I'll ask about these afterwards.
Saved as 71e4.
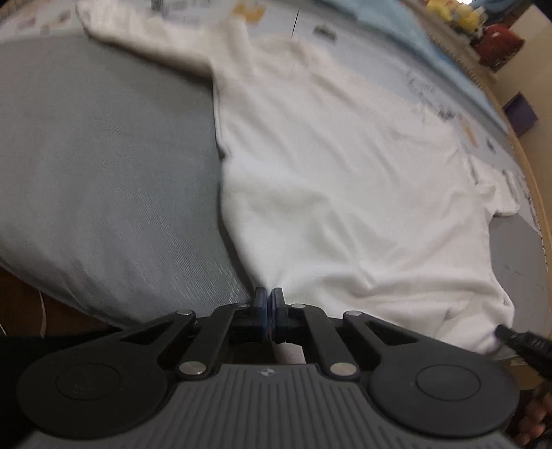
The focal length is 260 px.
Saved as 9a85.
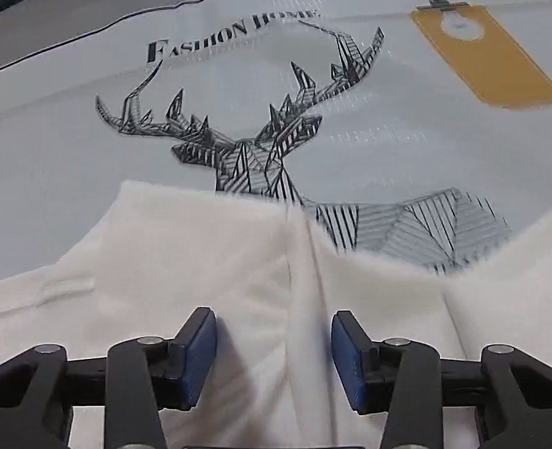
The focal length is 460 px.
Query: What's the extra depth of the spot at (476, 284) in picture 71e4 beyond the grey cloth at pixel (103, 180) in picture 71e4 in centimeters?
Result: 6.6 centimeters
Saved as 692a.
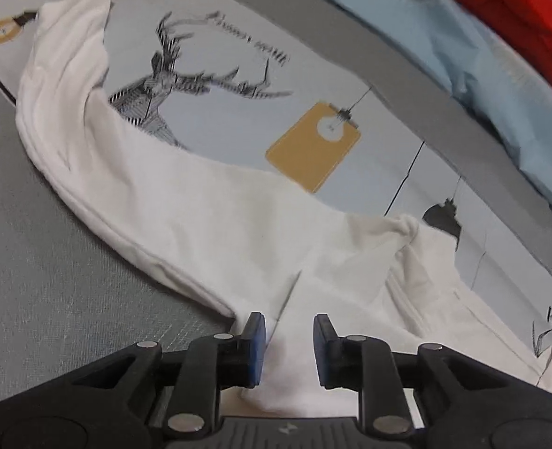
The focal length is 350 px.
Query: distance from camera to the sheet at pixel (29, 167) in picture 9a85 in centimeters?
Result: 26.2 centimeters
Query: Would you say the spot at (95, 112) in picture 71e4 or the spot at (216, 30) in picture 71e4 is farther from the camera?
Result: the spot at (216, 30) in picture 71e4
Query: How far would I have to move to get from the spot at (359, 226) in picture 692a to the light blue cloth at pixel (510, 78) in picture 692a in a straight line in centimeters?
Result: 44.1 centimeters
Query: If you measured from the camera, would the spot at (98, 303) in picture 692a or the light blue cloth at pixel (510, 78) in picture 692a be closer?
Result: the spot at (98, 303) in picture 692a
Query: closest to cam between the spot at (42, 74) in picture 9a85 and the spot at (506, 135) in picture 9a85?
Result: the spot at (506, 135) in picture 9a85
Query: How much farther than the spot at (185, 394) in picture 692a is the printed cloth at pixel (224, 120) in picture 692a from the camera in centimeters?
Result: 25.2 centimeters
